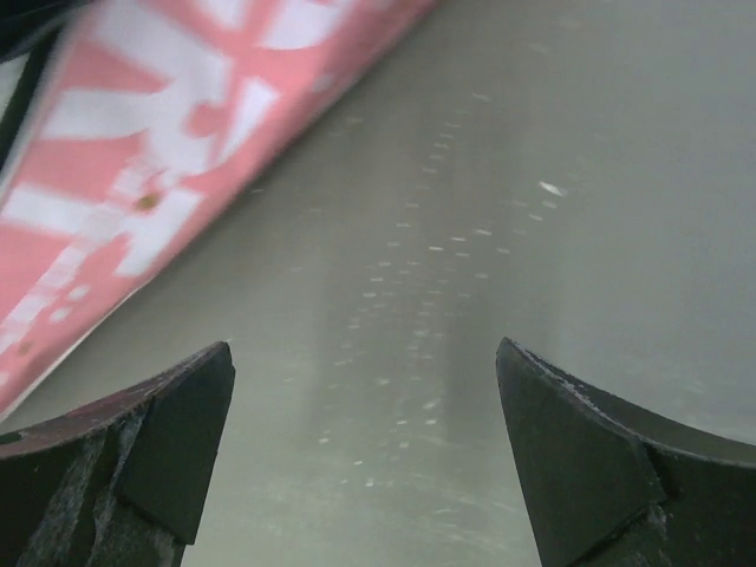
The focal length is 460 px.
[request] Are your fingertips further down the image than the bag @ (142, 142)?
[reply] yes
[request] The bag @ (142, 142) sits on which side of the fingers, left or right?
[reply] left
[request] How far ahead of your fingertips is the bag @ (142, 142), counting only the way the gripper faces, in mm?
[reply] around 159 millimetres
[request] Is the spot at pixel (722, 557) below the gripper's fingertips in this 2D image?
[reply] yes
